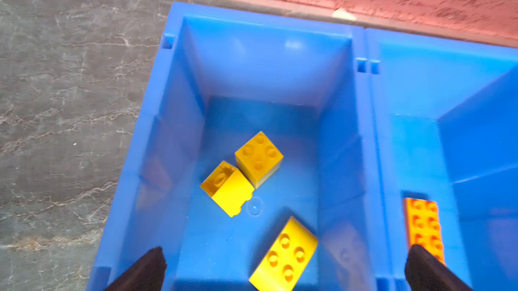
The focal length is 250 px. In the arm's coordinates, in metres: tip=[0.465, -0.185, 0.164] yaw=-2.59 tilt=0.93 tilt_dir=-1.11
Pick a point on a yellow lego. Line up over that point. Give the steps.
Yellow lego: pixel (277, 274)
Going straight down, the gripper lands at: (264, 255)
Error right in the picture ≈ 0.012 m
Error up in the picture ≈ -0.013 m
Picture right, in the arm's axes = (cos(yaw), sin(yaw)) = (cos(-2.59), sin(-2.59)) = (-0.852, -0.524)
Picture up, in the arm's axes = (-sin(yaw), cos(yaw)) = (0.524, -0.852)
Move = error right × picture right + error up × picture up = 0.012 × (-0.852, -0.524) + (-0.013) × (0.524, -0.852) = (-0.017, 0.005) m
Target = tip + move = (0.465, -0.185) + (-0.017, 0.005) = (0.448, -0.180) m
Distance to move = √((-0.017)² + 0.005²) = 0.018 m
Lined up before the move (within 0.02 m)? 0.018 < 0.02, so yes
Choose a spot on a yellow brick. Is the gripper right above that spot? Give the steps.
Yellow brick: pixel (257, 157)
Going straight down, the gripper lands at: (264, 255)
Error right in the picture ≈ -0.009 m
Error up in the picture ≈ 0.074 m
Picture right, in the arm's axes = (cos(yaw), sin(yaw)) = (cos(-2.59), sin(-2.59)) = (-0.852, -0.524)
Picture up, in the arm's axes = (-sin(yaw), cos(yaw)) = (0.524, -0.852)
Move = error right × picture right + error up × picture up = -0.009 × (-0.852, -0.524) + 0.074 × (0.524, -0.852) = (0.046, -0.058) m
Target = tip + move = (0.465, -0.185) + (0.046, -0.058) = (0.511, -0.243) m
Distance to move = √(0.046² + (-0.058)²) = 0.074 m
Lined up (within 0.02 m)? 0.074 ≥ 0.02, so no
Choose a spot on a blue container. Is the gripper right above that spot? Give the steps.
Blue container: pixel (500, 133)
Going straight down, the gripper lands at: (264, 255)
Error right in the picture ≈ 0.210 m
Error up in the picture ≈ 0.091 m
Picture right, in the arm's axes = (cos(yaw), sin(yaw)) = (cos(-2.59), sin(-2.59)) = (-0.852, -0.524)
Picture up, in the arm's axes = (-sin(yaw), cos(yaw)) = (0.524, -0.852)
Move = error right × picture right + error up × picture up = 0.210 × (-0.852, -0.524) + 0.091 × (0.524, -0.852) = (-0.131, -0.188) m
Target = tip + move = (0.465, -0.185) + (-0.131, -0.188) = (0.334, -0.373) m
Distance to move = √((-0.131)² + (-0.188)²) = 0.229 m
Lined up (within 0.02 m)? 0.229 ≥ 0.02, so no
